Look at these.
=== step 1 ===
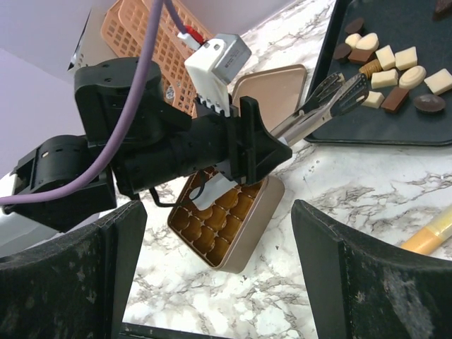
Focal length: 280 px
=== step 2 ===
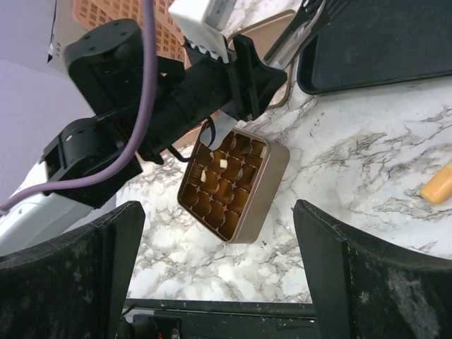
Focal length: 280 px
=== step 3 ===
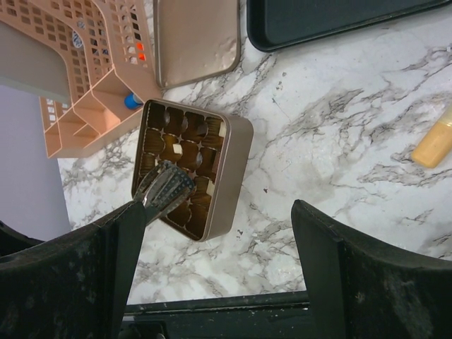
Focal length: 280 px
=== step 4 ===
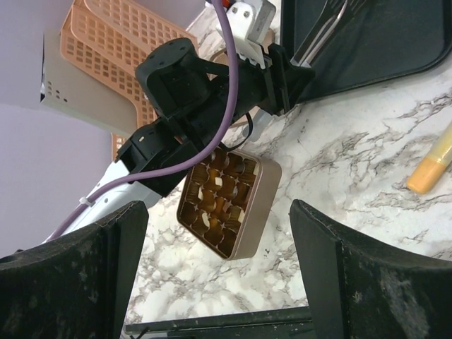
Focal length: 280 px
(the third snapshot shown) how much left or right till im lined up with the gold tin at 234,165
right: 1.5 centimeters
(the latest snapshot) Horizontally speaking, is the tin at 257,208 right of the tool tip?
yep
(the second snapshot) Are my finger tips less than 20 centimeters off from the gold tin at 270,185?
nope
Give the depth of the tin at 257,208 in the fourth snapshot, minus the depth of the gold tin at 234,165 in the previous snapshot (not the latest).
8.1 centimeters
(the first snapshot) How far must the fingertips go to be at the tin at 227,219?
34.5 centimeters
